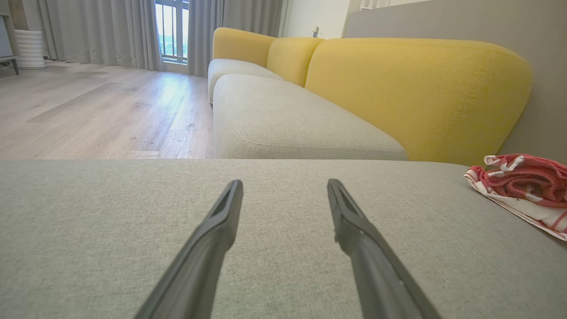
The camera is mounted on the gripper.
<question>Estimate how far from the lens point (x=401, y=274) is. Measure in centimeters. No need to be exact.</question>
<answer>6 centimeters</answer>
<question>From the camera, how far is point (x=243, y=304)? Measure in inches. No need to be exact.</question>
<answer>5 inches</answer>
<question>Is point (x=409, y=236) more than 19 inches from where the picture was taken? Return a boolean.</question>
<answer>false</answer>
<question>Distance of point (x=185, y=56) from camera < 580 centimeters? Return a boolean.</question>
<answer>true</answer>
